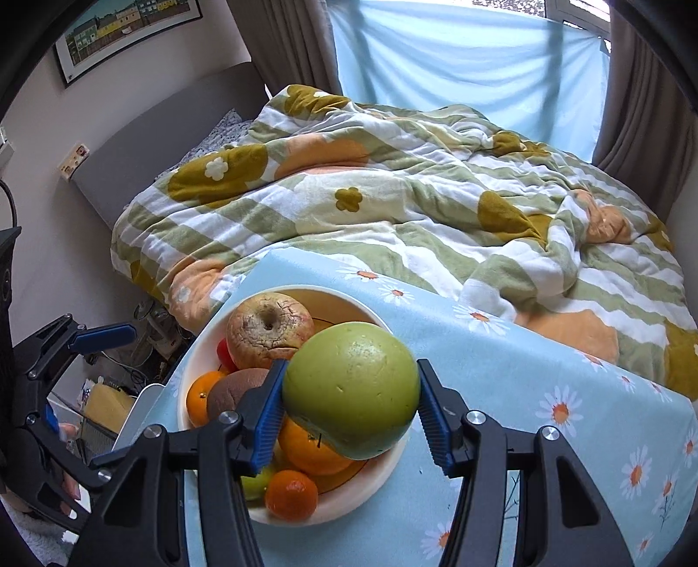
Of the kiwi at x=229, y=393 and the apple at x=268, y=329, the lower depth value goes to the kiwi.
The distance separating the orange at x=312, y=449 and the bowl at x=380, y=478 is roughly 47 mm.
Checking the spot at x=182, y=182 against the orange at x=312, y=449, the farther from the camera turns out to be the spot at x=182, y=182.
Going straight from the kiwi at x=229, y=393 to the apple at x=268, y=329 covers 57 mm.
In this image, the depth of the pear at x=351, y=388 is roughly 82 mm.
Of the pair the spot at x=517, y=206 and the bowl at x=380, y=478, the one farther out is the spot at x=517, y=206.
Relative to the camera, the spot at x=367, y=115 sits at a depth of 631 mm.
